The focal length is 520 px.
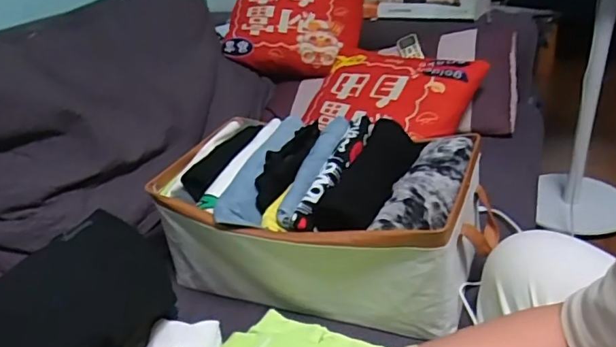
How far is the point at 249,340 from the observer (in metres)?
0.733

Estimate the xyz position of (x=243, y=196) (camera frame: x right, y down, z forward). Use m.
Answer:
(-0.096, 0.035, 0.779)

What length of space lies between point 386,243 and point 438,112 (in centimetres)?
43.6

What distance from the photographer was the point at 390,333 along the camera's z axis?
73.7cm

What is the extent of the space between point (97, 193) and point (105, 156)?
0.066m

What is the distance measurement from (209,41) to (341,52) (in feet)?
1.178

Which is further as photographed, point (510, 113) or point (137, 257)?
point (510, 113)

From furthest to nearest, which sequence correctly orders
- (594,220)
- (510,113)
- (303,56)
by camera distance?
1. (594,220)
2. (303,56)
3. (510,113)

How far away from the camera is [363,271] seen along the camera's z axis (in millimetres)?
693

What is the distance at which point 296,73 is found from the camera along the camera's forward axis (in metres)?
1.343

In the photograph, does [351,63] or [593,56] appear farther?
[593,56]

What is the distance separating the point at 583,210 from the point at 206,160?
1.168 m

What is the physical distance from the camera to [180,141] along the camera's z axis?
3.411 ft

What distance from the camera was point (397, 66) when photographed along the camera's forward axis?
112.7 centimetres

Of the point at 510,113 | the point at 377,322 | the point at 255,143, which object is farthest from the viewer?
the point at 510,113

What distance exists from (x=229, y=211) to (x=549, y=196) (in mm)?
1184

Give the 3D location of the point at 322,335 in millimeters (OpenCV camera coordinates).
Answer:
(21, 229, 730)

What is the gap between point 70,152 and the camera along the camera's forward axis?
872 mm

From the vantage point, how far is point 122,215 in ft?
2.989

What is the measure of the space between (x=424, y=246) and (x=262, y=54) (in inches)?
32.30

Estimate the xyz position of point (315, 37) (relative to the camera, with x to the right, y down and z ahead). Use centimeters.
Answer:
(1.9, -33.4, 127.9)

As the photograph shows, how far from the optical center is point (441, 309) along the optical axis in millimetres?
688
